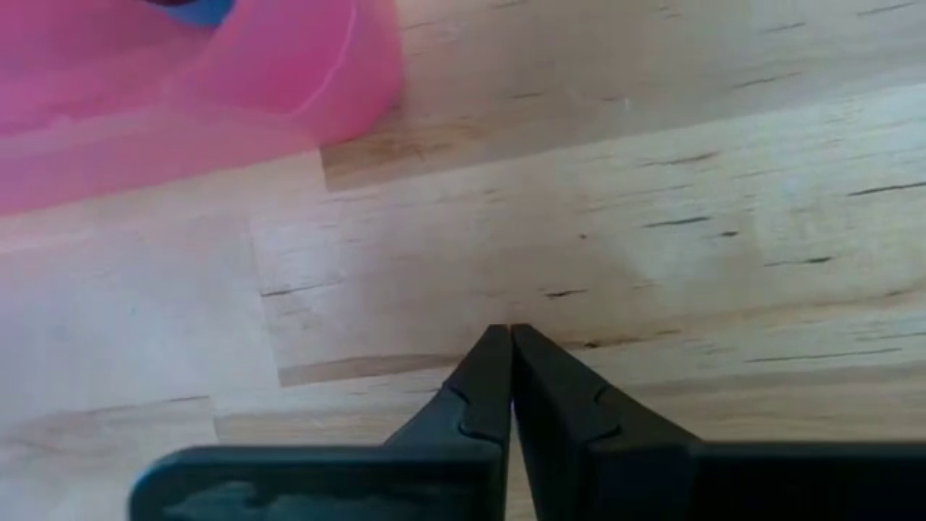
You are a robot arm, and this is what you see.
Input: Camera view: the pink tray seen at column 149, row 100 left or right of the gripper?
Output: Left
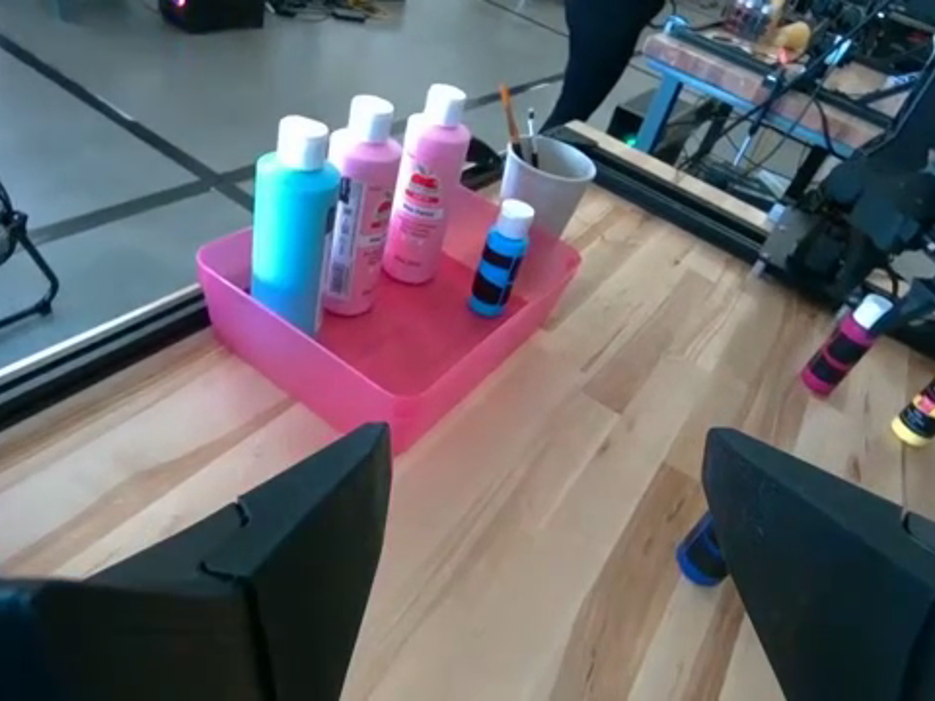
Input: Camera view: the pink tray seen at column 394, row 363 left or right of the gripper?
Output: Left
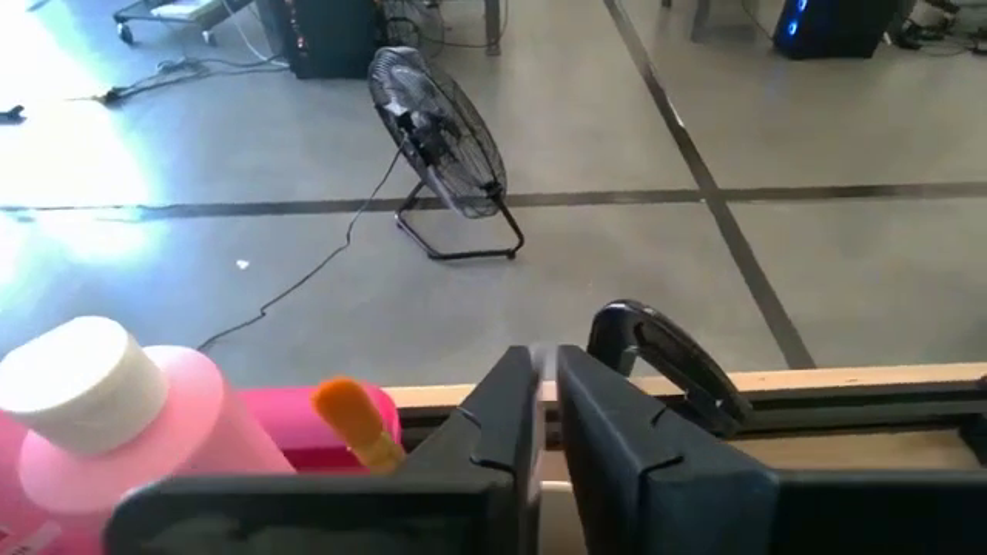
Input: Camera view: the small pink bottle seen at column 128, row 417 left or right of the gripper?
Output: Left
